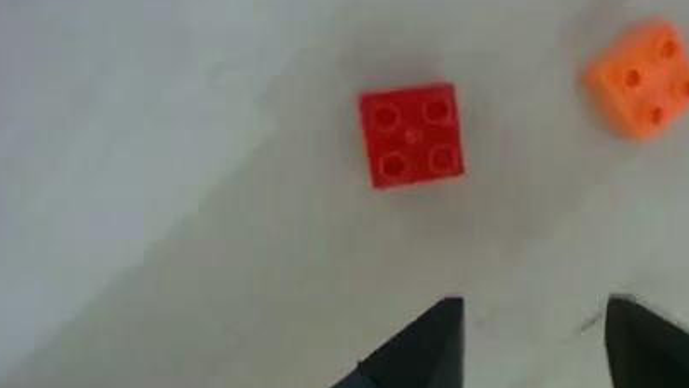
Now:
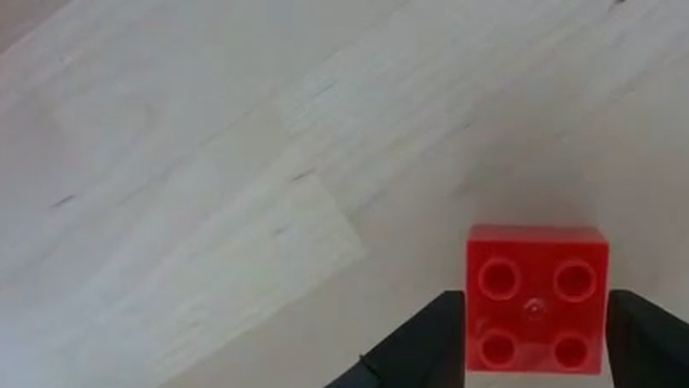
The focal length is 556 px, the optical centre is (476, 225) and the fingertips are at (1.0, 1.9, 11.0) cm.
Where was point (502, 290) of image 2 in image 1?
[388, 125]
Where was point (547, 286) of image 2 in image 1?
[419, 118]
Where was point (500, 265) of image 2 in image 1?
[383, 108]
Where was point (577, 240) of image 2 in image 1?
[433, 85]
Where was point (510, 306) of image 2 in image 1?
[396, 136]
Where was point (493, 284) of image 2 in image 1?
[381, 122]
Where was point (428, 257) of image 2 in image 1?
[327, 119]
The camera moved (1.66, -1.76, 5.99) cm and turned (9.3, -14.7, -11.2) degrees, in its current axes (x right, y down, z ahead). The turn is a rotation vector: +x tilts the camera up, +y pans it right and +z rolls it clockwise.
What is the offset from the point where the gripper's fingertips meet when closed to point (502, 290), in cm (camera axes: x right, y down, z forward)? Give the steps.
In image 1: (388, 125)
Lens distortion: small
Corrected for the turn = (388, 125) rotated by (-9.3, 14.7, 11.2) degrees = (543, 215)
Parallax in y = 215 − 290 = -75 px
Pixels from centre = 215 − 225 = -10 px
Depth = (focal length × move down − pixels from centre × move ahead) / parallax = (556 × (-1.76) − (-10) × 5.99) / (-75) = (-978.56 − (-59.9)) / (-75) = -918.66 / (-75) = 12.2 cm
Right of the camera = (x − centre x) × depth / focal length = (502 − 476) × 12.2 / 556 = 0.6 cm
Down from the camera = (y − centre y) × depth / focal length = (290 − 225) × 12.2 / 556 = 1.4 cm
Offset = (right, down, depth) − fingertips = (0.6, 1.4, 12.2) − (1.0, 1.9, 11.0) = (-0.4, -0.5, 1.2) cm
Is that point where the fingertips would close? maybe
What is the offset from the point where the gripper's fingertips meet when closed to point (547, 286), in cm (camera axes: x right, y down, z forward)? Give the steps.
In image 1: (419, 118)
Lens distortion: small
Corrected for the turn = (419, 118) rotated by (-9.3, 14.7, 11.2) degrees = (575, 214)
Parallax in y = 214 − 286 = -72 px
Pixels from centre = 214 − 225 = -11 px
Depth = (focal length × move down − pixels from centre × move ahead) / parallax = (556 × (-1.76) − (-11) × 5.99) / (-72) = (-978.56 − (-65.89)) / (-72) = -912.67 / (-72) = 12.7 cm
Right of the camera = (x − centre x) × depth / focal length = (547 − 476) × 12.7 / 556 = 1.6 cm
Down from the camera = (y − centre y) × depth / focal length = (286 − 225) × 12.7 / 556 = 1.4 cm
Offset = (right, down, depth) − fingertips = (1.6, 1.4, 12.7) − (1.0, 1.9, 11.0) = (0.6, -0.5, 1.7) cm
Is that point where the fingertips would close? no
